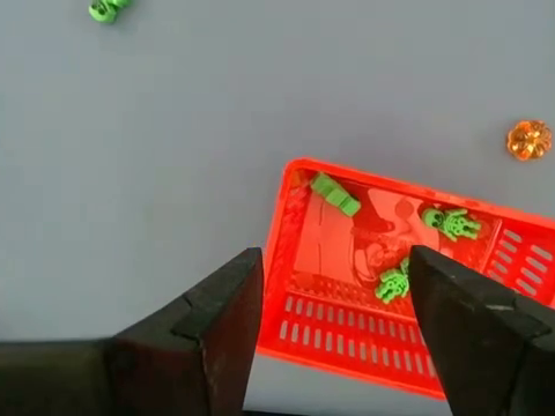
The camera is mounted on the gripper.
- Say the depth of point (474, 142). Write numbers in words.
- Twenty-two centimetres
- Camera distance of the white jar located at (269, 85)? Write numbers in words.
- No white jar in view
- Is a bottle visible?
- No
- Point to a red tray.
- (313, 318)
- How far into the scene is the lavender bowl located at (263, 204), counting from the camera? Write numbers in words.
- Not visible
